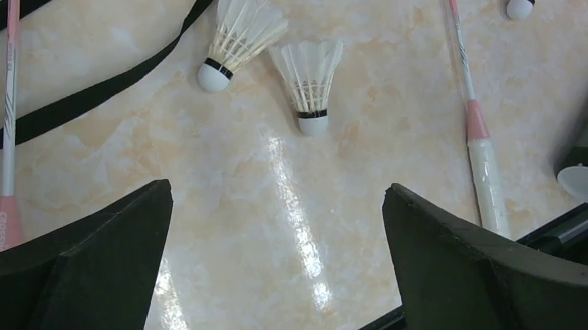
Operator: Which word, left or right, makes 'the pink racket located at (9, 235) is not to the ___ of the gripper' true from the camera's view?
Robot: Right.
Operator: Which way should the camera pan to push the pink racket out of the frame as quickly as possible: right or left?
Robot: Right.
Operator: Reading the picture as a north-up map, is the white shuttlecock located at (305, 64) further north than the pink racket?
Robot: Yes.
